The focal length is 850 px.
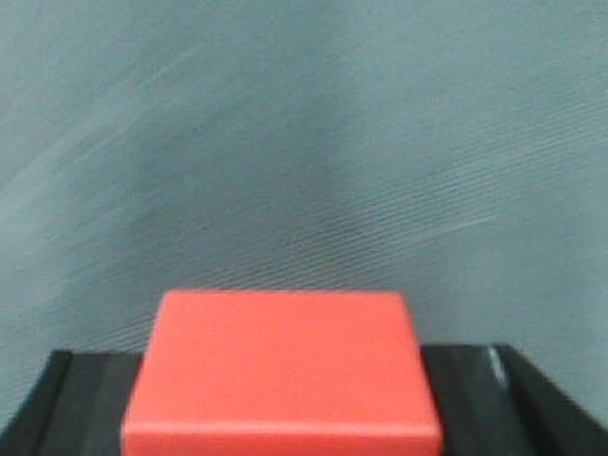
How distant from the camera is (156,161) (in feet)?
0.74

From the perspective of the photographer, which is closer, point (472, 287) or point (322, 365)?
point (322, 365)

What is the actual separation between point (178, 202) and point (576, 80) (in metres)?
0.11

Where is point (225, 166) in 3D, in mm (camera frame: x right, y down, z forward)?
(-21, -16, 226)

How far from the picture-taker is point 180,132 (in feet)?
0.75

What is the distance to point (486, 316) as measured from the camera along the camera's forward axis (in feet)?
0.71

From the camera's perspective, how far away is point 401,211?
0.725ft

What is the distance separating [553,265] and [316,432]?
141mm

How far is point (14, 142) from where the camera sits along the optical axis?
23.0 centimetres

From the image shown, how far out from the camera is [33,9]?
9.23 inches

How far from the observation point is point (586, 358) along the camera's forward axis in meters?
0.21

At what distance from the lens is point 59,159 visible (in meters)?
0.23

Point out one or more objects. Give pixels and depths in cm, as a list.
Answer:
- magnetic block [282,434]: 8.9 cm

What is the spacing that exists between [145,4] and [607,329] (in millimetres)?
147

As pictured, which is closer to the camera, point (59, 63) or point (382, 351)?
point (382, 351)

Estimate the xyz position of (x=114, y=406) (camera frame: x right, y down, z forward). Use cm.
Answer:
(-2.3, 2.2, 10.5)
